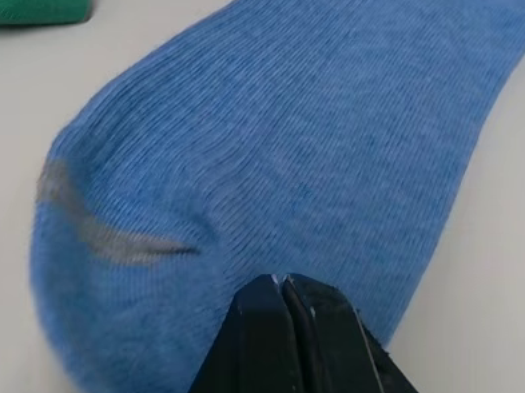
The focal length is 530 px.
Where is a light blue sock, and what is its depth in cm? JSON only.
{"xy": [294, 135], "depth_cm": 11.8}
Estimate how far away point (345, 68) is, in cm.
13.0
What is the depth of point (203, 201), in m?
0.106
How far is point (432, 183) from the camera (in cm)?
11.3
